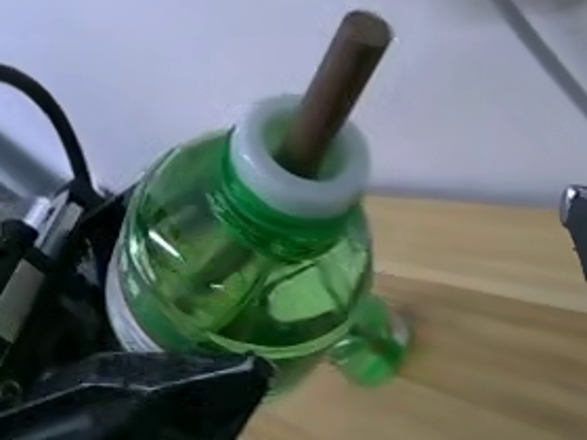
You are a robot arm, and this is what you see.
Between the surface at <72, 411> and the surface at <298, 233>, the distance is 0.056 meters.
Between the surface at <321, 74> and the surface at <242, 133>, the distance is 0.021 meters.
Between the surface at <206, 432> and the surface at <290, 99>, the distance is 0.058 meters.
